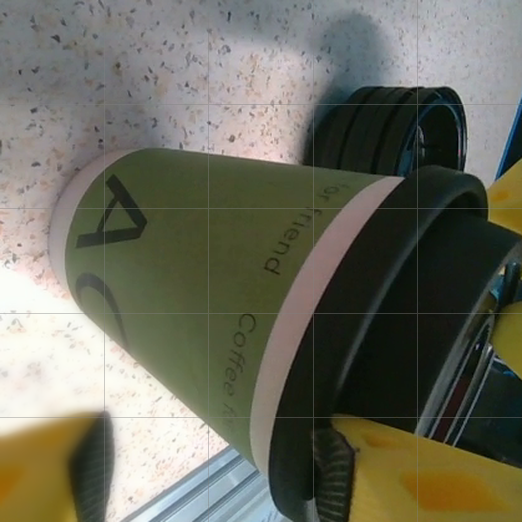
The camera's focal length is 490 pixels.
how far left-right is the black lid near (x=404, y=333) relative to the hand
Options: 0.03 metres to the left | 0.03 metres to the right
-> 0.03 metres to the right
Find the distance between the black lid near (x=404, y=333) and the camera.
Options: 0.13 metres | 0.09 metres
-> 0.09 metres
